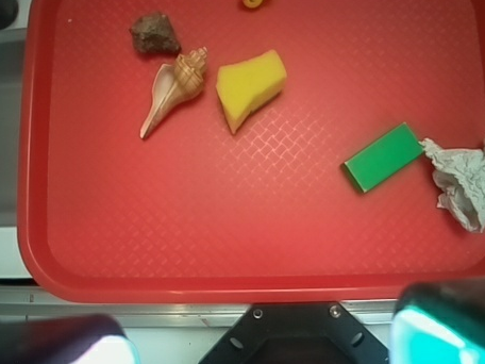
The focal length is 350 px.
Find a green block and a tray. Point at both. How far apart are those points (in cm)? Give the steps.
Green block: pixel (382, 156), depth ≈ 29.2 cm
Tray: pixel (211, 240), depth ≈ 29.4 cm
Offset in the image plane ≈ 15.9 cm
Depth offset = 29.4 - 29.2 = 0.2 cm
Straight-line distance = √(offset in the image plane² + depth offset²) = √(15.9² + 0.2²) = 15.9 cm
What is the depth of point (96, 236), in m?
0.29
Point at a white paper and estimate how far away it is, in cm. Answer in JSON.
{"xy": [468, 180], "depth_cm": 27.8}
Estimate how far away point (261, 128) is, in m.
0.30
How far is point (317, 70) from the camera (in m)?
0.31
